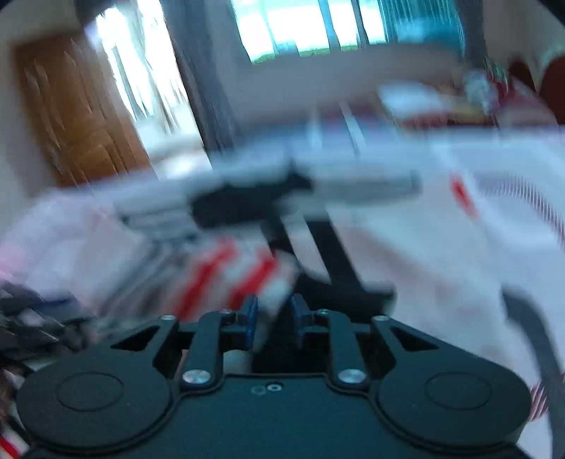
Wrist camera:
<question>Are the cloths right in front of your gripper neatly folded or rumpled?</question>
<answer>Rumpled in a pile</answer>
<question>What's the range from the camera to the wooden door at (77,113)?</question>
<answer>About 4.3 feet from the camera.</answer>
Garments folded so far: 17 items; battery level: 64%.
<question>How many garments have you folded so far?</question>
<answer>I have folded 17 garments so far.</answer>
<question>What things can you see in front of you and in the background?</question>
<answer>I can see my black gripper, a bed with rumpled clothes or cloths on a pale sheet, a door, curtains and a window.</answer>
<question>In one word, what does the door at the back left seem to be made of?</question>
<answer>Wood</answer>
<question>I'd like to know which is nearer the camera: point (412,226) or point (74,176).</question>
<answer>Point (412,226) sits closer.</answer>
